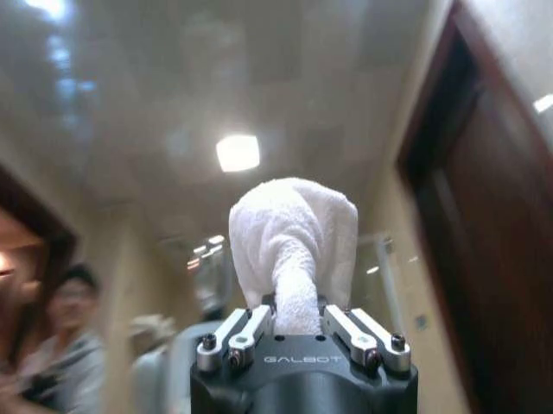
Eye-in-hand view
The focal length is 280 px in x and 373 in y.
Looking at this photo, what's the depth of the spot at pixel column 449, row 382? roughly 1.4 meters
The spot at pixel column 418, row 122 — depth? roughly 1.5 meters
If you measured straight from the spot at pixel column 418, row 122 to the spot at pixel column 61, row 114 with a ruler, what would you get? roughly 1.9 meters
